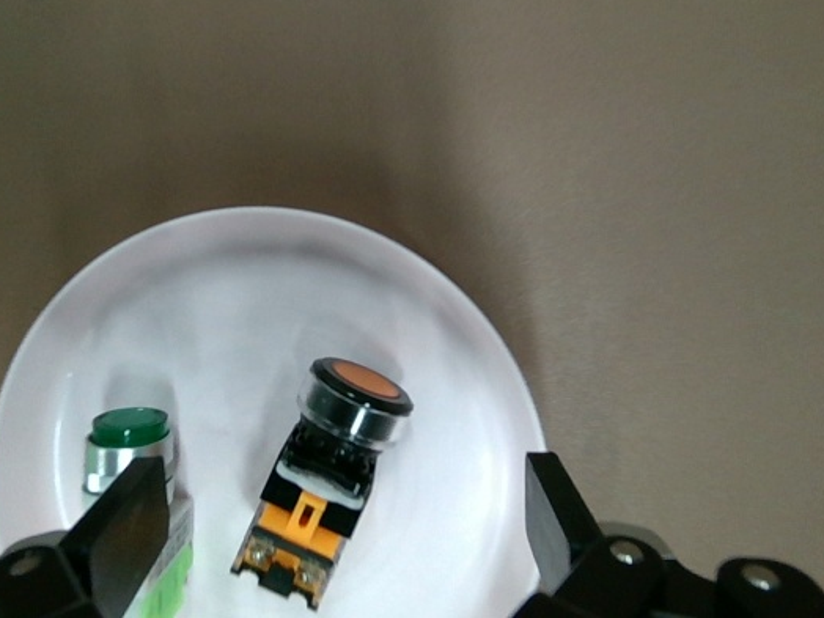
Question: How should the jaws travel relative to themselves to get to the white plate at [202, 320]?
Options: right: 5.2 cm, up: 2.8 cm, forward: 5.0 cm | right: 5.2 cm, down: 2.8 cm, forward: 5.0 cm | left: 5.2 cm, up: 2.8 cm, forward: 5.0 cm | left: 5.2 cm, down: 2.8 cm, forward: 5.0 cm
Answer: left: 5.2 cm, up: 2.8 cm, forward: 5.0 cm

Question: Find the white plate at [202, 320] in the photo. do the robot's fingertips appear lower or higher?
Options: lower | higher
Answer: lower

